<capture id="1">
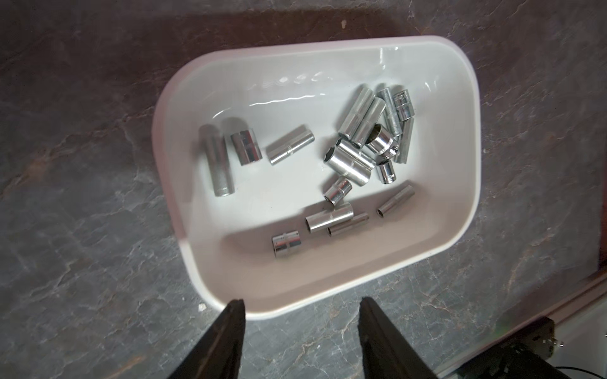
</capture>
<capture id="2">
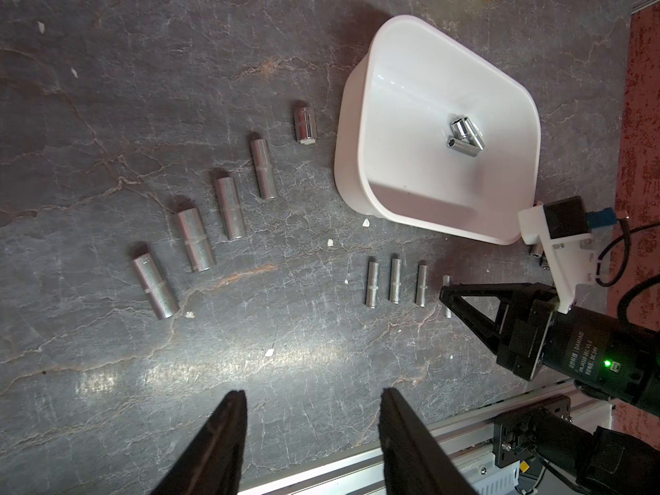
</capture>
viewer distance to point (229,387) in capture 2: 24 cm
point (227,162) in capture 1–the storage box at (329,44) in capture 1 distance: 11 cm
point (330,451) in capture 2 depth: 30 cm
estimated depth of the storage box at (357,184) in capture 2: 24 cm
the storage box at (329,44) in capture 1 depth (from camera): 14 cm
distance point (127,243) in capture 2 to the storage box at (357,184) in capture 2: 19 cm
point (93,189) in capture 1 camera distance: 17 cm
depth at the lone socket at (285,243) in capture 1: 20 cm
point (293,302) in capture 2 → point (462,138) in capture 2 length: 28 cm
